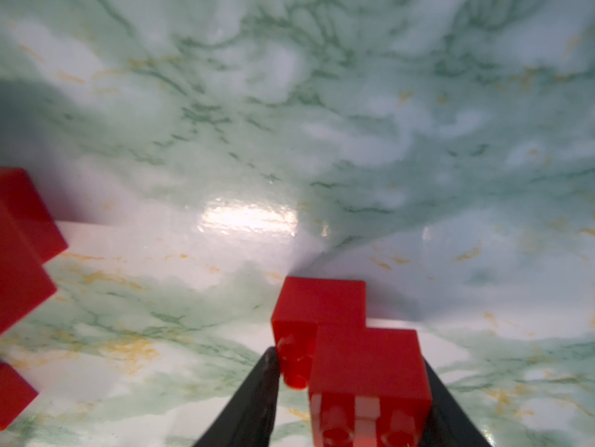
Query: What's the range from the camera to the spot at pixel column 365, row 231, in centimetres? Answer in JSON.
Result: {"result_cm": 8.2}
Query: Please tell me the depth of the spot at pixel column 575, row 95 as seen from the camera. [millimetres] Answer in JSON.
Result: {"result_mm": 52}
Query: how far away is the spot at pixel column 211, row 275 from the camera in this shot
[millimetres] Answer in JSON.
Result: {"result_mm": 105}
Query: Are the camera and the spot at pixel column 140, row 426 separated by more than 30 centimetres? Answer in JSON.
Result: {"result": false}
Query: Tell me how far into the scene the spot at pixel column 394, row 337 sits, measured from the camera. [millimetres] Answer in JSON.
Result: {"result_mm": 72}
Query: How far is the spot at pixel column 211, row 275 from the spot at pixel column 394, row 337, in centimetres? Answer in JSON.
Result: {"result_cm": 7.2}
